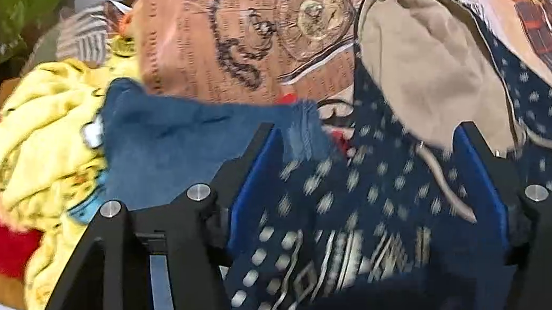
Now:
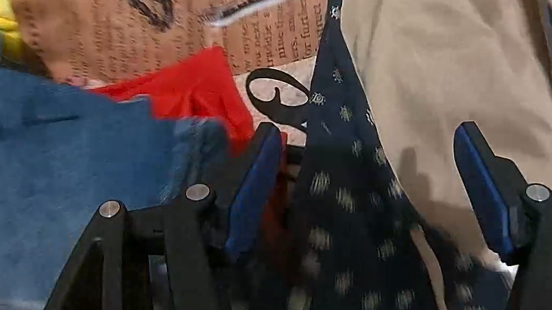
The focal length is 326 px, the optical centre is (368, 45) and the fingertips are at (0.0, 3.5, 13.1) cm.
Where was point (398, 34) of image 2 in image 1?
[394, 58]
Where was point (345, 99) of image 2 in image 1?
[372, 98]
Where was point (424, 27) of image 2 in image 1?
[408, 51]
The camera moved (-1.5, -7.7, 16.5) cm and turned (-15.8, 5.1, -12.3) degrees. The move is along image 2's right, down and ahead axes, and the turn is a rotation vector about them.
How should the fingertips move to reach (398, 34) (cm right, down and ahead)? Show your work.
Match in image 1: (394, 58)
Lens distortion: small
Corrected for the turn = (394, 58) rotated by (15.8, -5.1, 12.3) degrees = (372, -30)
Disparity in y = -30 - 34 = -64 px
Pixels from centre = -30 - 45 = -75 px
Depth = (focal length * move down - pixels from centre * move ahead) / disparity = (326 * (-7.7) - (-75) * 16.5) / (-64) = (-2510.2 - (-1237.5)) / (-64) = -1272.7 / (-64) = 19.9 cm
Right of the camera = (x - centre x) * depth / focal length = (398 - 368) * 19.9 / 326 = 1.8 cm
Down from the camera = (y - centre y) * depth / focal length = (34 - 45) * 19.9 / 326 = -0.7 cm
Offset = (right, down, depth) - fingertips = (1.8, -0.7, 19.9) - (0.0, 3.5, 13.1) = (1.8, -4.2, 6.8) cm
Would closing now pinch that exact spot? no
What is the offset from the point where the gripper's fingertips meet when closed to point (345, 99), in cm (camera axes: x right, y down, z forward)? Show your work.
Match in image 1: (372, 98)
Lens distortion: small
Corrected for the turn = (372, 98) rotated by (15.8, -5.1, 12.3) degrees = (341, 5)
Disparity in y = 5 - 99 = -94 px
Pixels from centre = 5 - 45 = -40 px
Depth = (focal length * move down - pixels from centre * move ahead) / disparity = (326 * (-7.7) - (-40) * 16.5) / (-94) = (-2510.2 - (-660)) / (-94) = -1850.2 / (-94) = 19.7 cm
Right of the camera = (x - centre x) * depth / focal length = (345 - 368) * 19.7 / 326 = -1.4 cm
Down from the camera = (y - centre y) * depth / focal length = (99 - 45) * 19.7 / 326 = 3.3 cm
Offset = (right, down, depth) - fingertips = (-1.4, 3.3, 19.7) - (0.0, 3.5, 13.1) = (-1.4, -0.2, 6.6) cm
Would closing now pinch that exact spot? no
